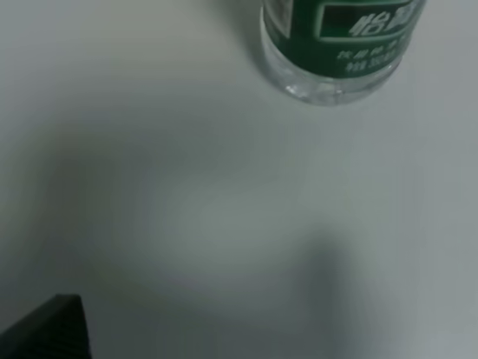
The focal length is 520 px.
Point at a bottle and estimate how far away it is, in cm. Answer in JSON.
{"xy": [332, 51], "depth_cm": 18.0}
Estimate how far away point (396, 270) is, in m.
0.190
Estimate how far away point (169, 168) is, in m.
0.201
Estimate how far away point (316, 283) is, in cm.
18.7
